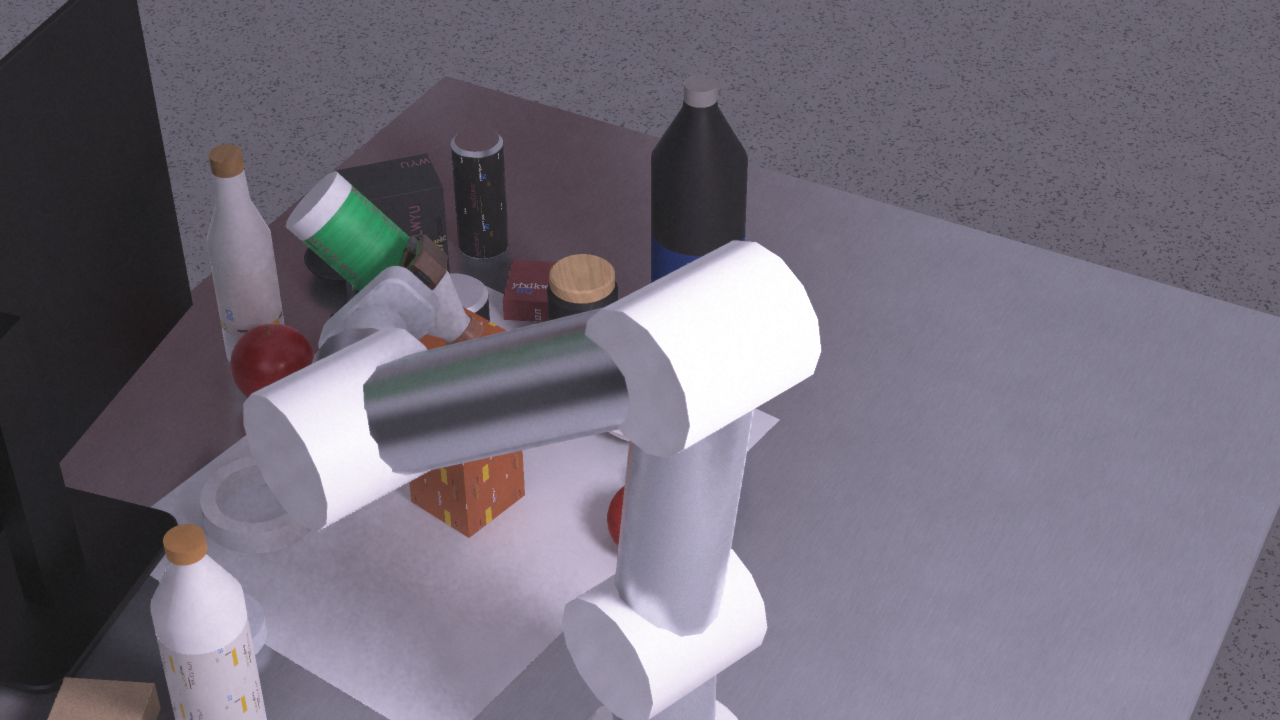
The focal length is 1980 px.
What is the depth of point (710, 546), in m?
1.319
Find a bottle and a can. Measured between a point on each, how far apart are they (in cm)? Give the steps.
Bottle: at (204, 634), depth ≈ 145.6 cm
Can: at (480, 193), depth ≈ 200.9 cm
Difference in the image plane ≈ 40.3 cm
Depth difference = 200.9 − 145.6 = 55.3 cm
Total distance = √(difference in the image plane² + depth difference²) = √(40.3² + 55.3²) = 68.4 cm
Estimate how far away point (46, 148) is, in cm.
156.9
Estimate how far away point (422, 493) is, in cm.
175.8
